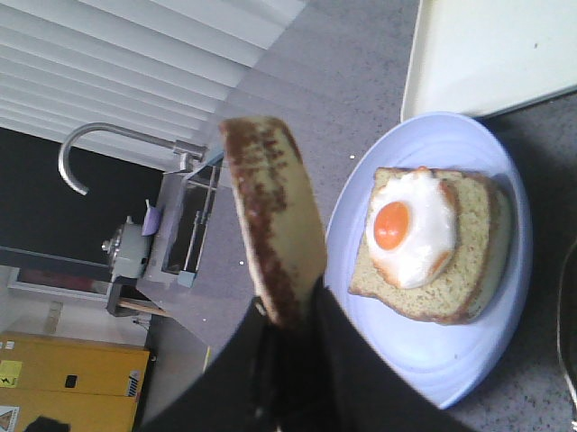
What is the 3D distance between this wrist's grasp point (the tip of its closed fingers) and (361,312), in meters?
0.288

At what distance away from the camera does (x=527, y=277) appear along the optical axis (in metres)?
0.241

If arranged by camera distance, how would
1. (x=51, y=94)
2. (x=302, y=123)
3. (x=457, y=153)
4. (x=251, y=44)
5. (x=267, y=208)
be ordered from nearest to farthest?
1. (x=267, y=208)
2. (x=457, y=153)
3. (x=302, y=123)
4. (x=251, y=44)
5. (x=51, y=94)

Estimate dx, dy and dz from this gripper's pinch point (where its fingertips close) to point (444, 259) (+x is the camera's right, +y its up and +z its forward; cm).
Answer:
(9.7, -0.2, 16.5)

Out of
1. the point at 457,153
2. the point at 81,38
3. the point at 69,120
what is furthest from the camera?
the point at 69,120

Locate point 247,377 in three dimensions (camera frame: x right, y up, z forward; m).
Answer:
(-0.006, -0.029, 0.075)

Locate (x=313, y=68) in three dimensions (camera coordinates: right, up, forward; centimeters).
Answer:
(4.2, 20.9, 67.8)

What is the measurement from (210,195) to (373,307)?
2.608 feet

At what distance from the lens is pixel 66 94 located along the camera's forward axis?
139.2 cm

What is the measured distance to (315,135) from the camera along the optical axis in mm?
604

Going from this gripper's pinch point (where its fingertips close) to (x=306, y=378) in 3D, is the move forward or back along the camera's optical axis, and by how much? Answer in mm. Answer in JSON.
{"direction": "back", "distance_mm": 17}

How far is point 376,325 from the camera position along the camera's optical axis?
0.371 m

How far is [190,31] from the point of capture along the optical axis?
3.066 ft

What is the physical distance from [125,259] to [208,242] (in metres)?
1.040

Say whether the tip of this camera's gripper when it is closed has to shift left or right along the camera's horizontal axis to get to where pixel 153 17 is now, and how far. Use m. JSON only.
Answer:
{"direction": "left", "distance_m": 0.270}

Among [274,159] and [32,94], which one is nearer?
[274,159]

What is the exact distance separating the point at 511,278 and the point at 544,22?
17.4 centimetres

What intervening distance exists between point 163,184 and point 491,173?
194.8cm

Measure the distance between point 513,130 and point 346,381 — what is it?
27.6cm

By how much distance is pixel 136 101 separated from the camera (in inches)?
53.46

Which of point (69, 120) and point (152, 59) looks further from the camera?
point (69, 120)

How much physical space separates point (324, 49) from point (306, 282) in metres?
0.611

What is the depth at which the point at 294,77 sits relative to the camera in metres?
0.746

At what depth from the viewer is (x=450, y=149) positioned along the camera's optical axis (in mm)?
326

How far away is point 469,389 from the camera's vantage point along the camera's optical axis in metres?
0.245

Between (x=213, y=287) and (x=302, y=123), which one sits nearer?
(x=302, y=123)

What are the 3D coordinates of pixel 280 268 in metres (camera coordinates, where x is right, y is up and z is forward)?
(-0.001, -0.014, 0.097)
